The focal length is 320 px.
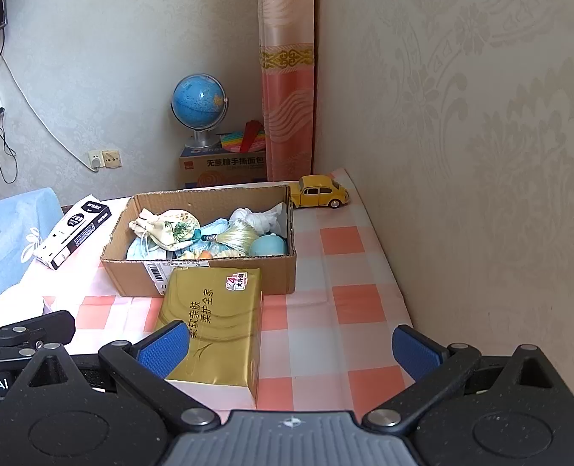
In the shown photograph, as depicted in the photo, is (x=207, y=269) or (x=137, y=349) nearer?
(x=137, y=349)

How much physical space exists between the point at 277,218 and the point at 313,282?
3.92 inches

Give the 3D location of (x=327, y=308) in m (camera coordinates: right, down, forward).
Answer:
(0.046, 0.086, 0.351)

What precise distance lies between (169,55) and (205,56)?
0.482 ft

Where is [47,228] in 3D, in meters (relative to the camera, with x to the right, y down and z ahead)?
(-0.748, -0.028, 0.784)

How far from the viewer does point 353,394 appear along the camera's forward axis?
0.267 m

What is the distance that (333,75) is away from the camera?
0.647 metres

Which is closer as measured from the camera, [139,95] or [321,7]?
[321,7]

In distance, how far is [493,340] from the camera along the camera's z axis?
0.194 metres

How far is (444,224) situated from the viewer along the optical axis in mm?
273

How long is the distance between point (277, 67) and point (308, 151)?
28.6 centimetres

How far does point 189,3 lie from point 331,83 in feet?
2.514

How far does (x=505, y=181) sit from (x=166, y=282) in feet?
1.138

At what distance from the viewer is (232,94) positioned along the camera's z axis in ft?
3.946

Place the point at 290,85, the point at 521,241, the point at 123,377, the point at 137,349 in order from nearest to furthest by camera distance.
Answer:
1. the point at 123,377
2. the point at 137,349
3. the point at 521,241
4. the point at 290,85

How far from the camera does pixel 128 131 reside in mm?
1237

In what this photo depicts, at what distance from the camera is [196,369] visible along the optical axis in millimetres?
232

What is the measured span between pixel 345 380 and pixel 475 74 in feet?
0.977

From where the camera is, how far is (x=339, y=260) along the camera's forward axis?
41.1 centimetres

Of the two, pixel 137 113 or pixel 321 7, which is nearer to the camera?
pixel 321 7

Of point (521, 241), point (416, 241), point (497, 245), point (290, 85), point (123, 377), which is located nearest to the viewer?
point (123, 377)

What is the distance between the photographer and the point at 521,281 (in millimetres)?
169

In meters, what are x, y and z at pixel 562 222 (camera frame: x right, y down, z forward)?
(0.157, -0.009, 0.130)
